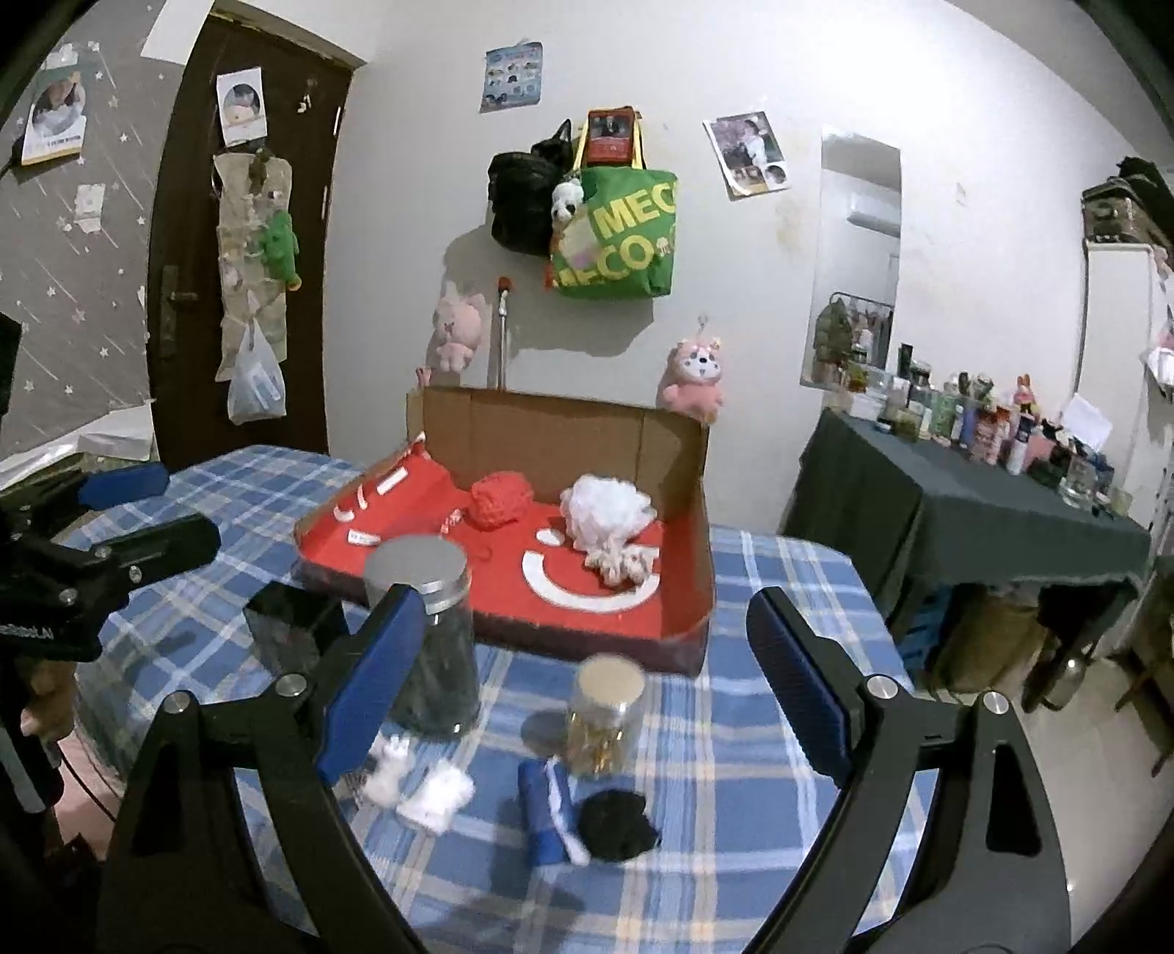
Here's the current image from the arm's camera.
Would a depth camera at this viewpoint give the blue roll a greater depth reading than the red yarn ball?
No
If this image were a map with north pointing up, which of the red yarn ball or the blue roll would lie further north?
The red yarn ball
